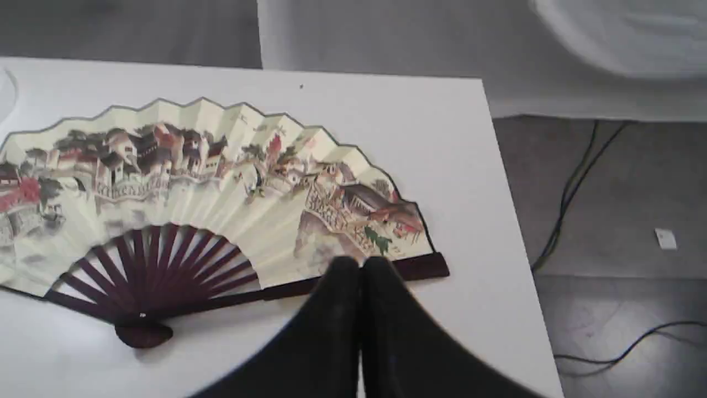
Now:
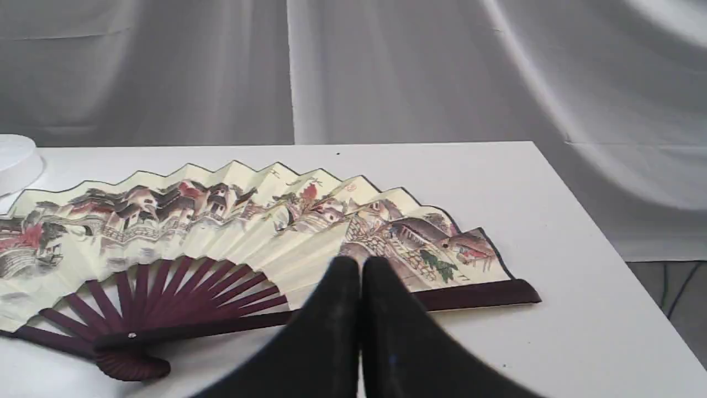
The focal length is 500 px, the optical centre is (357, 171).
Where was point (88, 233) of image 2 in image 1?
[81, 188]
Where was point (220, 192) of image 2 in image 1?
[193, 143]
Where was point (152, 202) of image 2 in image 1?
[132, 150]
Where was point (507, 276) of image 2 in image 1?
[430, 249]
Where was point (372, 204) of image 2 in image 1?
[329, 167]
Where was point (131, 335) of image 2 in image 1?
[142, 314]
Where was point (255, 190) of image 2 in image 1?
[225, 141]
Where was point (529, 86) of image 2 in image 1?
out of view
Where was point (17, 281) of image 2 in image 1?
[31, 241]
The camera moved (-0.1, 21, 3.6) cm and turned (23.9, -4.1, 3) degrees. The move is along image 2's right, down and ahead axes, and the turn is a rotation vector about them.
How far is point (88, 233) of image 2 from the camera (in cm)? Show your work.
In image 1: (81, 188)
Lens distortion: small
Corrected for the turn = (81, 188) rotated by (-23.9, 4.1, -3) degrees = (105, 424)
Disparity in y = 424 - 233 = 191 px
Pixels from centre = 424 - 171 = 253 px
Depth = (focal length * move down - pixels from centre * move ahead) / disparity = (500 * 21 - 253 * 3.6) / 191 = (10500 - 910.8) / 191 = 9589.2 / 191 = 50.2 cm
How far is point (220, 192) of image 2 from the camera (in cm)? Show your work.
In image 1: (193, 143)
Lens distortion: small
Corrected for the turn = (193, 143) rotated by (-23.9, 4.1, -3) degrees = (227, 367)
Disparity in y = 367 - 192 = 175 px
Pixels from centre = 367 - 171 = 196 px
Depth = (focal length * move down - pixels from centre * move ahead) / disparity = (500 * 21 - 196 * 3.6) / 175 = (10500 - 705.6) / 175 = 9794.4 / 175 = 56.0 cm
